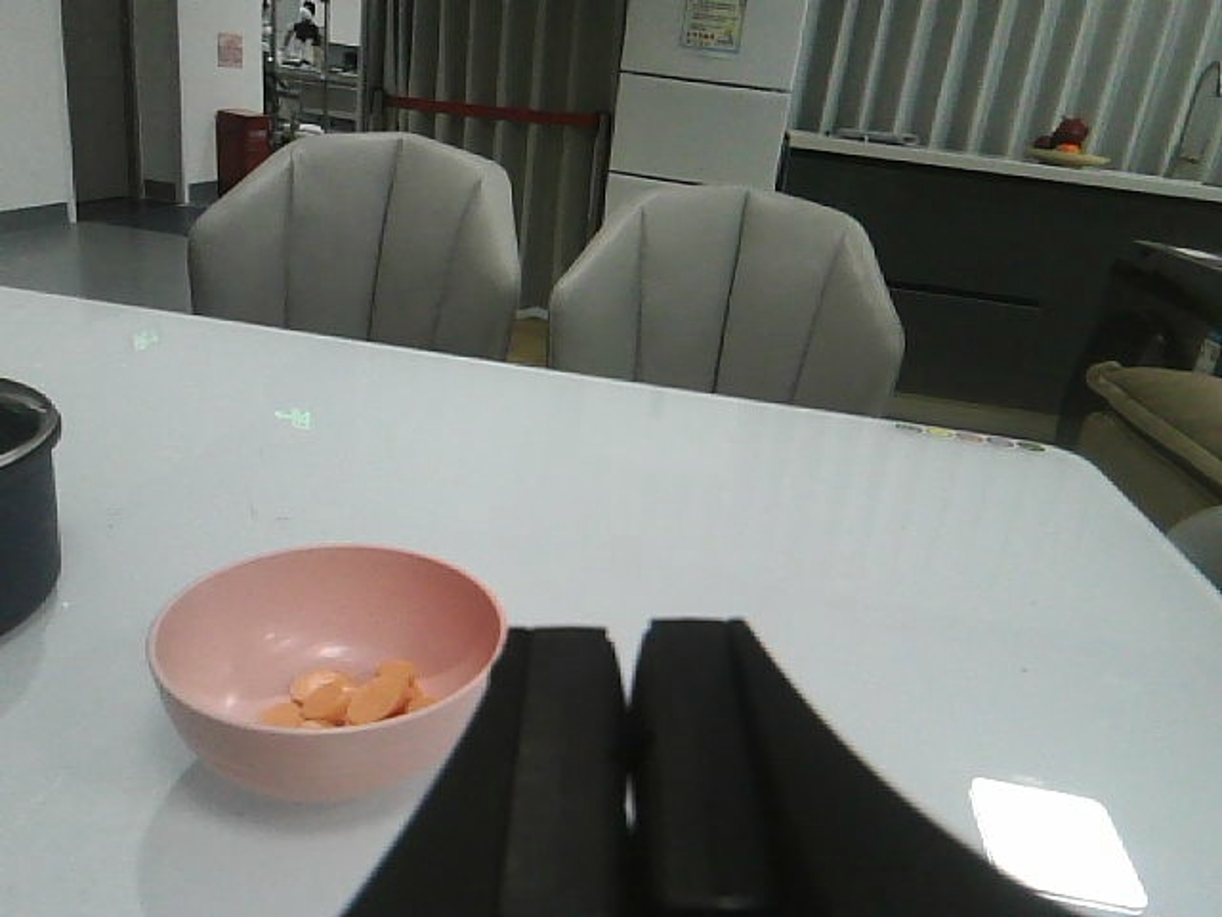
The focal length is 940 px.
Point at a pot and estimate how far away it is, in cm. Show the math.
Pixel: (41, 421)
Endpoints: (30, 388), (30, 614)
Apparent size = 614 - 388 = 226 px
True size ≈ 11.4 cm
Distance = focal length · true size / apparent size = 940 · 11.4 / 226 = 47.4 cm
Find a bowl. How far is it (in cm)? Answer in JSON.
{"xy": [270, 619], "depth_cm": 41.1}
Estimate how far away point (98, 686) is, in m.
0.410
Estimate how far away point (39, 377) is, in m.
0.750
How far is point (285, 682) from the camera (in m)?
0.408
